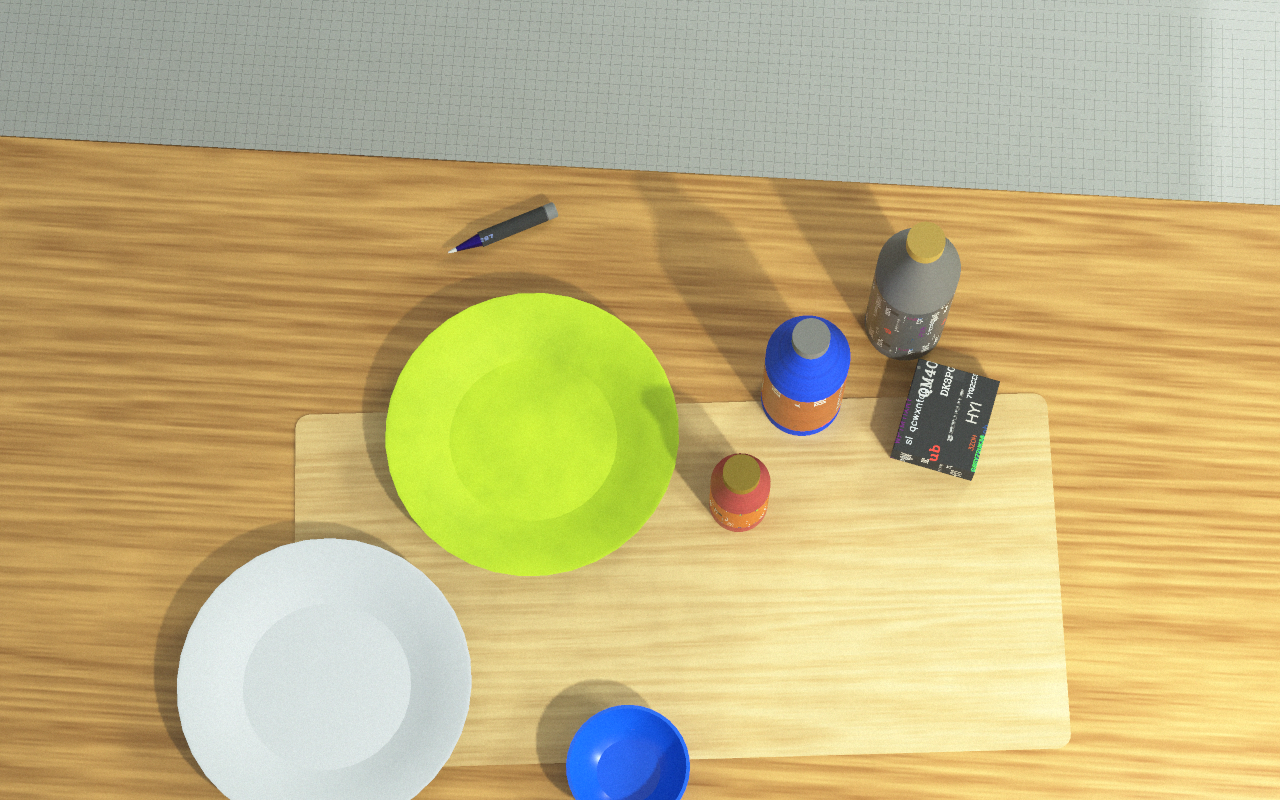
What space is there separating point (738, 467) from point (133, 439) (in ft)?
1.708

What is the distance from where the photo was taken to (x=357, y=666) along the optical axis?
2.273m

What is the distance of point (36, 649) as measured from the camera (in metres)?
2.285

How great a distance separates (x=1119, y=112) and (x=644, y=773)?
1.393 metres

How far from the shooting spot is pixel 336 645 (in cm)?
227.8

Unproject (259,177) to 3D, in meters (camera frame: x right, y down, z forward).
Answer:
(-0.330, -0.193, 2.398)

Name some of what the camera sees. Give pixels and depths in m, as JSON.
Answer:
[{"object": "bottle", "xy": [912, 292], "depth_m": 2.193}, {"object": "plate", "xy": [532, 434], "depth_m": 2.326}]

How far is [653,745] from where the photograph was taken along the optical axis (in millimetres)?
2250

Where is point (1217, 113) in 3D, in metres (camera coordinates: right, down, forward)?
(0.696, -0.345, 3.335)

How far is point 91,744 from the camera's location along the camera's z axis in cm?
226.2

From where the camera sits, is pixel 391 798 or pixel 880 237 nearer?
pixel 391 798

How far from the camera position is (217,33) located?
337.6cm

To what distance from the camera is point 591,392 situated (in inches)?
91.96

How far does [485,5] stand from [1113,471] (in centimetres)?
133.1

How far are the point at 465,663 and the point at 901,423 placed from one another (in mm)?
412

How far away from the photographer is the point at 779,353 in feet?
7.237
